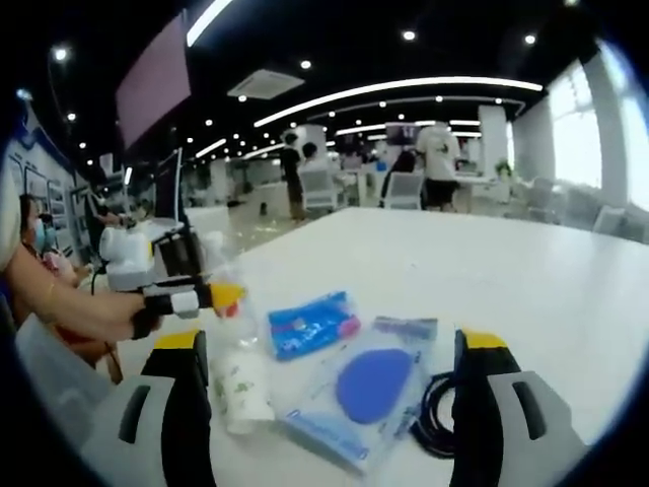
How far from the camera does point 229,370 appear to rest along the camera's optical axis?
0.556ft

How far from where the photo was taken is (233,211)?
491.6 centimetres

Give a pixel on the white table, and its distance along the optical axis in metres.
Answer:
(507, 274), 0.356 metres

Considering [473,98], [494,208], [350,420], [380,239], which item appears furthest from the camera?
[473,98]

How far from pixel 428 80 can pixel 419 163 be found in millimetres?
2027

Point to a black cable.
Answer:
(432,416)

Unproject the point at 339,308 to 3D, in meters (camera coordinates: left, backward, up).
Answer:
(-0.016, -0.320, -0.107)

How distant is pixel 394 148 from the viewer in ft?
9.754

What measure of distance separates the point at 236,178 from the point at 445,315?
5480mm

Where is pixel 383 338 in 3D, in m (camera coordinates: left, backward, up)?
(-0.075, -0.266, -0.135)

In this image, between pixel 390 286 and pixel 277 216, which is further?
pixel 277 216

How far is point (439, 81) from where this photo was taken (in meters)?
2.633

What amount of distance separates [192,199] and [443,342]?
572.1 centimetres

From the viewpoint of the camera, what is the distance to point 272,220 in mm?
4466

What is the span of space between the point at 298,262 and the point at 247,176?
5.087m

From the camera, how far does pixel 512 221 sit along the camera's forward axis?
0.688 m

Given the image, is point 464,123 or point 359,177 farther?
point 464,123

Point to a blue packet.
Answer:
(309,323)

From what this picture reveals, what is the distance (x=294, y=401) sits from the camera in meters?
0.191

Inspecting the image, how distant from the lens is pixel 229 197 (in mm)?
4928
